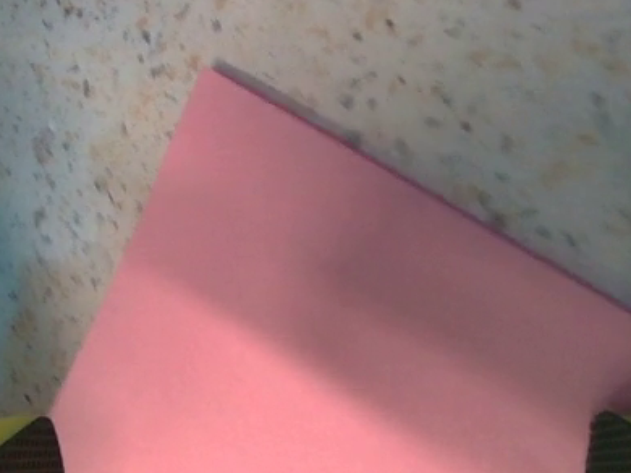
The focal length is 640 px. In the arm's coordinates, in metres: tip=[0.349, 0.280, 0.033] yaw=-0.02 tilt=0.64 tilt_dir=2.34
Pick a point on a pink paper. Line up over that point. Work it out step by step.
Pink paper: pixel (334, 392)
Going straight down, the gripper lands at: (385, 404)
Error right in the picture: about -0.010 m
Error up in the picture: about 0.000 m
Picture right, in the arm's axes = (cos(yaw), sin(yaw)) = (cos(-0.02), sin(-0.02)) = (1.000, -0.020)
Picture up, in the arm's axes = (-sin(yaw), cos(yaw)) = (0.020, 1.000)
Move = error right * picture right + error up * picture up = -0.010 * (1.000, -0.020) + 0.000 * (0.020, 1.000) = (-0.010, 0.000) m
Target = tip + move = (0.349, 0.280) + (-0.010, 0.000) = (0.339, 0.280) m
Length of the move = sqrt((-0.010)^2 + 0.000^2) = 0.010 m
Lined up already (within 0.02 m)? 0.010 < 0.02, so yes
